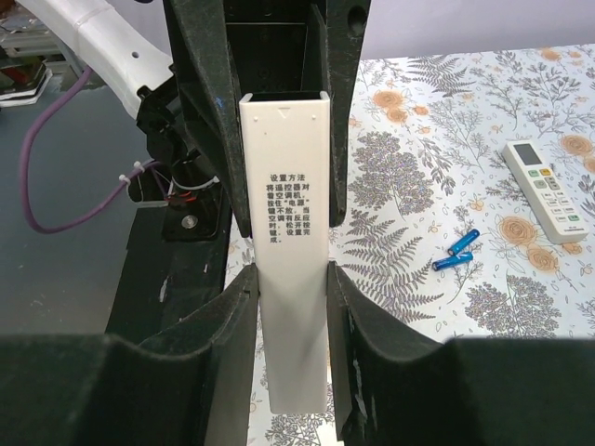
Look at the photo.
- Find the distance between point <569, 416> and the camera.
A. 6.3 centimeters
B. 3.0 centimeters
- B. 3.0 centimeters
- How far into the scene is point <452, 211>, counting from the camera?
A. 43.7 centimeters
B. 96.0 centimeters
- A. 43.7 centimeters
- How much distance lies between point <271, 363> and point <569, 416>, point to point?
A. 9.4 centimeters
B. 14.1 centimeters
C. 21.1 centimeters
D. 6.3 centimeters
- B. 14.1 centimeters
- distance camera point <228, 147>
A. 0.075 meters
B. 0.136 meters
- B. 0.136 meters
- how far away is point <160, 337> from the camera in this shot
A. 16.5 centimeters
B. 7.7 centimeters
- B. 7.7 centimeters
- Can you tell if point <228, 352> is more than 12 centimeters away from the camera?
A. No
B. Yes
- A. No
